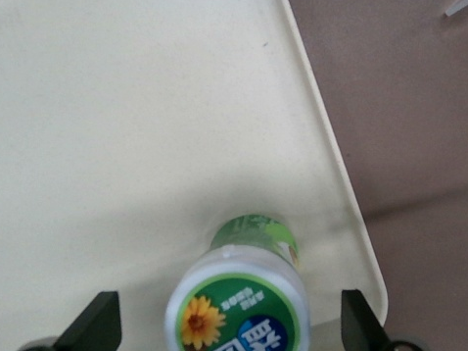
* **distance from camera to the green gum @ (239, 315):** 14.0 cm
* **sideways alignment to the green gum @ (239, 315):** right by 0.3 cm
